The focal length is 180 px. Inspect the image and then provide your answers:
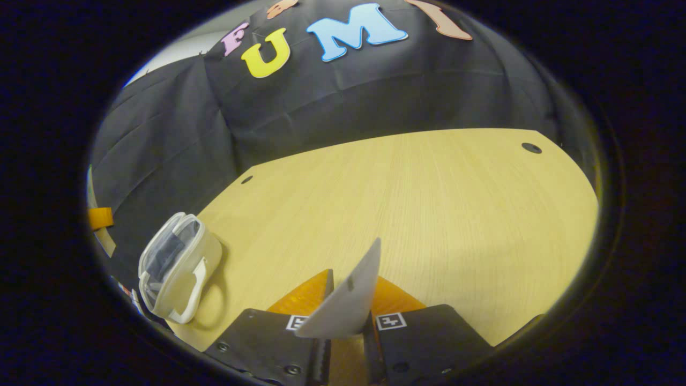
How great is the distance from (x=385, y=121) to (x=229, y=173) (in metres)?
1.058

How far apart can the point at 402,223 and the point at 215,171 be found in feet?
3.930

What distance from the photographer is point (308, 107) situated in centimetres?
61.8

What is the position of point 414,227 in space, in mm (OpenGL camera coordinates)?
(85, -40, -188)

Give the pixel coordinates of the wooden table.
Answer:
(418,198)

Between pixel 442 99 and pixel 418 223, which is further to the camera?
pixel 442 99

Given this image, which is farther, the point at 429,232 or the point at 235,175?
the point at 235,175

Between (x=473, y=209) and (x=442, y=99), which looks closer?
(x=473, y=209)

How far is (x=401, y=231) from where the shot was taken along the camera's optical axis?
0.623ft

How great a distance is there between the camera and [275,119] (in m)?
0.717

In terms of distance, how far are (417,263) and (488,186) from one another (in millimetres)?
175

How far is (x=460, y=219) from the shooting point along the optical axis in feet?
0.554

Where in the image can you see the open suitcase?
[177,265]

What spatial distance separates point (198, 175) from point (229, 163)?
255 millimetres

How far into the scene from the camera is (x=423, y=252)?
157mm

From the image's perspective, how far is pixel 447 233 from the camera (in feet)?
0.534

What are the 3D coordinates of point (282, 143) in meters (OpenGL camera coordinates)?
(-0.308, 0.310, -0.793)

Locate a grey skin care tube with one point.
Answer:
(348, 295)

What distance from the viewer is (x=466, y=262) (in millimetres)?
125

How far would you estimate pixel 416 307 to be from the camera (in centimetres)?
6.9
